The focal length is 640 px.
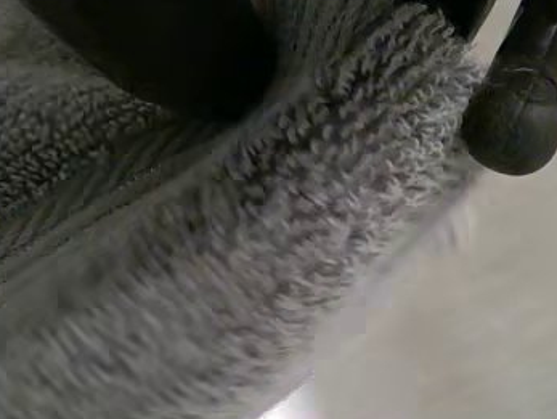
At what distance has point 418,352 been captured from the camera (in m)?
0.592

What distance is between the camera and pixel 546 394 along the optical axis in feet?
1.781

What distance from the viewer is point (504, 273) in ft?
1.828

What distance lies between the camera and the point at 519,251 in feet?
1.809

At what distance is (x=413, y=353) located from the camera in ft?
1.949

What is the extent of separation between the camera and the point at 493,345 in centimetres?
56.2

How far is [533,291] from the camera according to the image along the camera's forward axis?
1.793ft

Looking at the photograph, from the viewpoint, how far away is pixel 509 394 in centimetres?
55.6

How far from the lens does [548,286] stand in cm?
54.1
